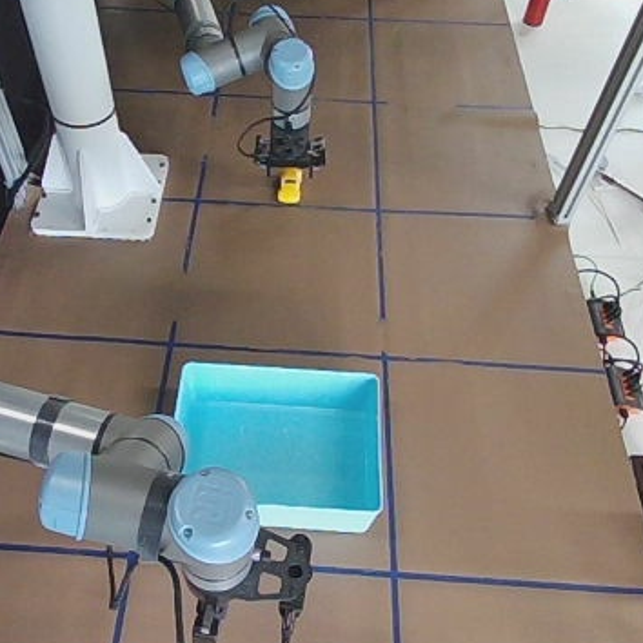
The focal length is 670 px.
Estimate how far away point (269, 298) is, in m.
1.321
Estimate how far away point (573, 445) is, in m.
1.134
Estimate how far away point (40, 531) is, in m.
1.045
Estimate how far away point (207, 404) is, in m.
1.175
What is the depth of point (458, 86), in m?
1.731
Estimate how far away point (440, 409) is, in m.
1.179
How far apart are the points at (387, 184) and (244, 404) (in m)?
0.665
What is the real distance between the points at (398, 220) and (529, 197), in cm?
30.9
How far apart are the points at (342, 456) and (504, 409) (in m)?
0.310
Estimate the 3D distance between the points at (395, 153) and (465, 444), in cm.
77.9
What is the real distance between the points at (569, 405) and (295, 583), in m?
0.728
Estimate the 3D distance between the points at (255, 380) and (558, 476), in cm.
52.3
